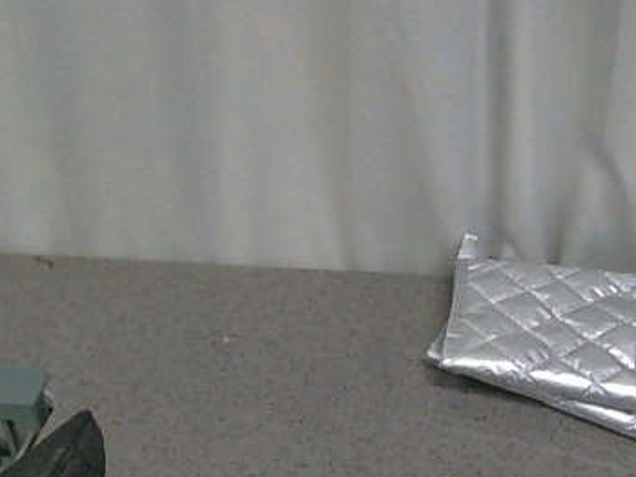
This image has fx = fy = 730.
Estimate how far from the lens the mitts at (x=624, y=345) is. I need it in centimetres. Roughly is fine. about 51 cm
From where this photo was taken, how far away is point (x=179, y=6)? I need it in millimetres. about 566 mm
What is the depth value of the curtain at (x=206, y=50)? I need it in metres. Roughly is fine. about 0.58 m
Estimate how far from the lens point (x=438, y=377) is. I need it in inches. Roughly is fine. about 21 in
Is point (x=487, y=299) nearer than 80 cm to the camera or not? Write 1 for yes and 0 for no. 1
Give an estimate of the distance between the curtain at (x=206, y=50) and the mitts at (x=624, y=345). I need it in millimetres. about 384 mm
